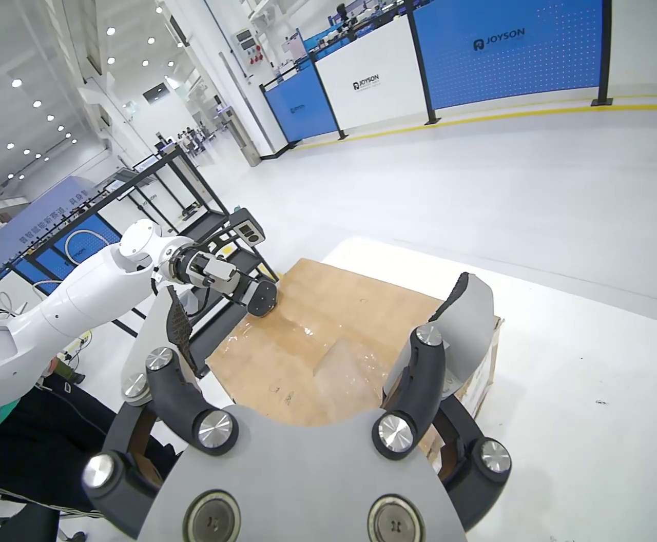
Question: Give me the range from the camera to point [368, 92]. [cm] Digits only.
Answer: 299.0

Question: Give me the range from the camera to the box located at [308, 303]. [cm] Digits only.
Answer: 37.1

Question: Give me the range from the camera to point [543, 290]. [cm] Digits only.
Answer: 37.4

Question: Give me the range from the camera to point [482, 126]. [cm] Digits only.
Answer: 219.5

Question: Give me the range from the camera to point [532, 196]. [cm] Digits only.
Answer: 137.8

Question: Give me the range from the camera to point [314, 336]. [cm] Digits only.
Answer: 32.4

